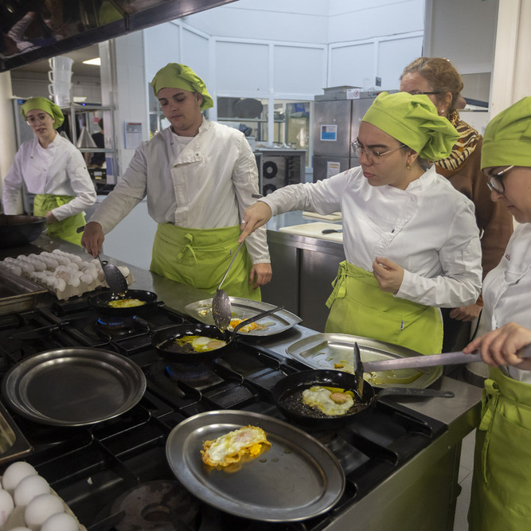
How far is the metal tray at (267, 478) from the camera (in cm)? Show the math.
Endpoints: (165, 447), (345, 486)
Physical size ≈ 32.3 cm
Size in pixels = √((345 − 165)² + (486 − 447)²) = 184 px
Focal length ≈ 490 px
Distance = focal length × physical size / size in pixels = 490 × 32.3 / 184 = 86.0 cm
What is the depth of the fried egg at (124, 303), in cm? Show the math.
Endpoints: (108, 304), (145, 302)
Physical size ≈ 13.0 cm
Size in pixels = √((145 − 108)² + (304 − 302)²) = 37 px
Distance = focal length × physical size / size in pixels = 490 × 13.0 / 37 = 172.2 cm
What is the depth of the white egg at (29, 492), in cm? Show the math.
Endpoints: (14, 502), (48, 484)
Physical size ≈ 6.0 cm
Size in pixels = √((48 − 14)² + (502 − 484)²) = 38 px
Distance = focal length × physical size / size in pixels = 490 × 6.0 / 38 = 77.4 cm
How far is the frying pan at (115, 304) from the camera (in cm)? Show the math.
Endpoints: (90, 304), (159, 302)
Physical size ≈ 22.8 cm
Size in pixels = √((159 − 90)² + (304 − 302)²) = 69 px
Distance = focal length × physical size / size in pixels = 490 × 22.8 / 69 = 161.9 cm
